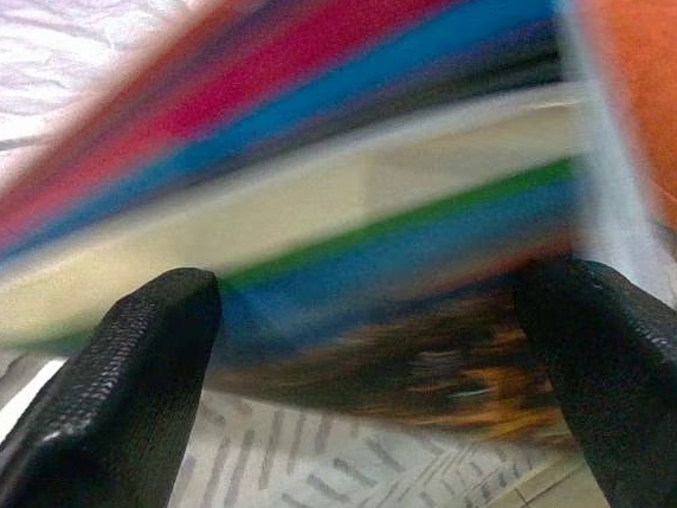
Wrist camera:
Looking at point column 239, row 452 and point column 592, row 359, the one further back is point column 239, row 452.
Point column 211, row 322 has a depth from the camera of 91 mm.
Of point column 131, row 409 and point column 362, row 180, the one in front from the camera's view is point column 131, row 409.
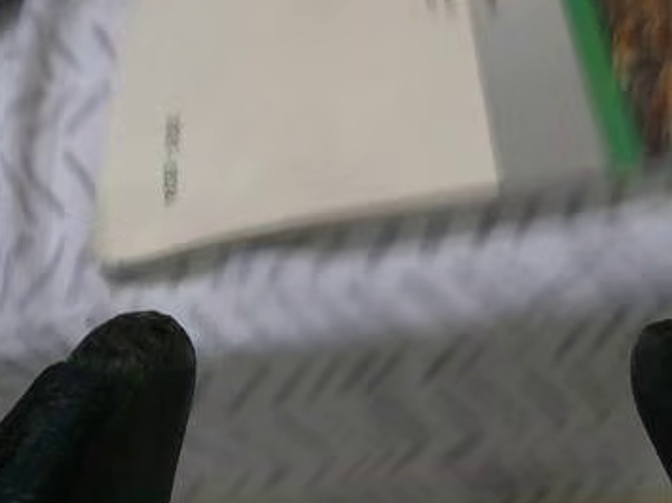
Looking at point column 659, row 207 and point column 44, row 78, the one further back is point column 44, row 78.
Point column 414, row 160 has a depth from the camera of 268 mm.
